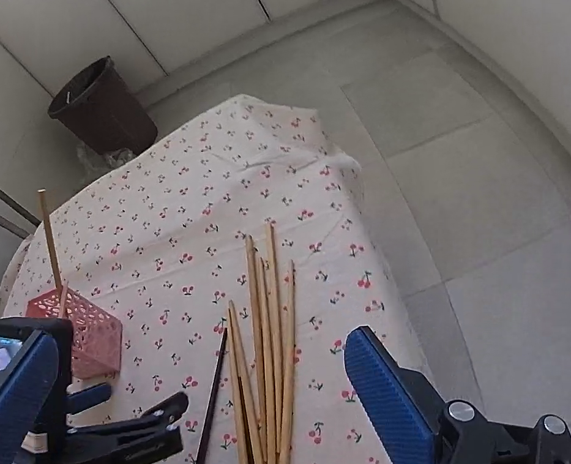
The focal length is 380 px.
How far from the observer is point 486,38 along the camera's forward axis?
2.147 feet

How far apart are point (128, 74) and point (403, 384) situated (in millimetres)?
1324

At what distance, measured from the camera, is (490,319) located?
515 millimetres

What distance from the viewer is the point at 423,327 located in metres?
0.553

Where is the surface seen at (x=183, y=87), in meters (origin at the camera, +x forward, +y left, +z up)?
(1.248, 0.347, 0.522)

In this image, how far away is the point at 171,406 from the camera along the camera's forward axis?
9.92 inches

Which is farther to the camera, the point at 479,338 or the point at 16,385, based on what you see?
the point at 479,338

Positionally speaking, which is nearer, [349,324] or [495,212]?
[349,324]

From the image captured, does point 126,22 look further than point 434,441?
Yes

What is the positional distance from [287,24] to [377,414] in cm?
128.4

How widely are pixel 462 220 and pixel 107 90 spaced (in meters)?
0.946

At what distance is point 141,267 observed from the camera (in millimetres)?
460

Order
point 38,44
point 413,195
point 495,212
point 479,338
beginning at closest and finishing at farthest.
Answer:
1. point 479,338
2. point 495,212
3. point 413,195
4. point 38,44

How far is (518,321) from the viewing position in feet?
1.623

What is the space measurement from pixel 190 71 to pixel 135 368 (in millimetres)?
1099

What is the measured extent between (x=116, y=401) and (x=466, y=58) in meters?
1.032

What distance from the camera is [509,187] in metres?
0.615

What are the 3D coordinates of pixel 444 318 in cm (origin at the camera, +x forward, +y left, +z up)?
(54.8, -25.5, -13.2)

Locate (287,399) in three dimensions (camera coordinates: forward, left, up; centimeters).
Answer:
(30.2, -0.7, -14.2)

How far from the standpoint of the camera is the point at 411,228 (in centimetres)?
65.4

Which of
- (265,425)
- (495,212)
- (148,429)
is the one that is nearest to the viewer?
(148,429)

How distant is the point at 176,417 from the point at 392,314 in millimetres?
198

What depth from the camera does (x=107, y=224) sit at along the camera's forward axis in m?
0.531
